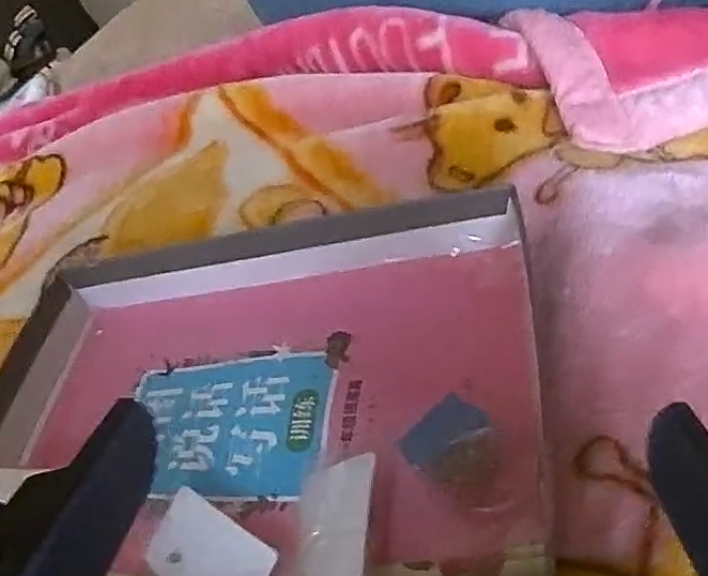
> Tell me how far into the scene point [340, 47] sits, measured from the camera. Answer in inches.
20.2 in
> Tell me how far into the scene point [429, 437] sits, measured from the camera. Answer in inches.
9.0 in
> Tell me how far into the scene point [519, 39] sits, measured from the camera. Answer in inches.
17.3 in
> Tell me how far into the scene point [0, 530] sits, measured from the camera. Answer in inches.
3.1 in
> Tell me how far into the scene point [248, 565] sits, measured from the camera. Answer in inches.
9.5 in
